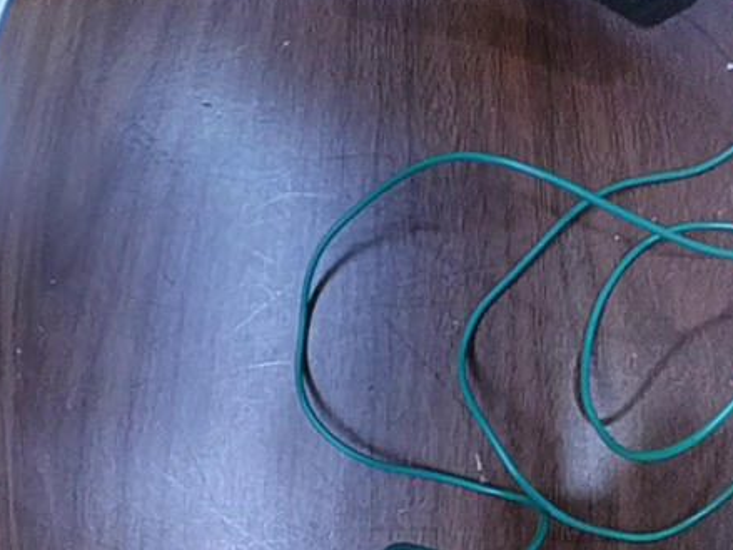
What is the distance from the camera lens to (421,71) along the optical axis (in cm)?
15.1

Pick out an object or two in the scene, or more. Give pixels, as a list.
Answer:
- green wire (303, 345)

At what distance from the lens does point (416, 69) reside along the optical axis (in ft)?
0.496

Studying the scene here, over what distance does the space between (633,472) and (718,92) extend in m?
0.103

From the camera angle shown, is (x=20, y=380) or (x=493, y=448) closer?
(x=493, y=448)

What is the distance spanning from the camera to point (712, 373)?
0.389 ft

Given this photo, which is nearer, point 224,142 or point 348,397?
point 348,397

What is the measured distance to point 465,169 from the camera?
143mm

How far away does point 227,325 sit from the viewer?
5.93 inches

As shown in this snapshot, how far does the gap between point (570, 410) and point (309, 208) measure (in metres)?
0.085

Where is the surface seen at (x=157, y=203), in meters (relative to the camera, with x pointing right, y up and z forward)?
(-0.063, 0.022, 0.164)

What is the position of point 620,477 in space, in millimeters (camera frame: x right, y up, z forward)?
(60, -48, 120)

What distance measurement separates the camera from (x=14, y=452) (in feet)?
0.532

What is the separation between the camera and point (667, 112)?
5.21 inches

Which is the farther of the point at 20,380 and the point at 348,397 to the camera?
the point at 20,380

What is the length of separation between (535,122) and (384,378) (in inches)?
3.01

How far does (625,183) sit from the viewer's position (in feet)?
0.433

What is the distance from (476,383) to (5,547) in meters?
0.172
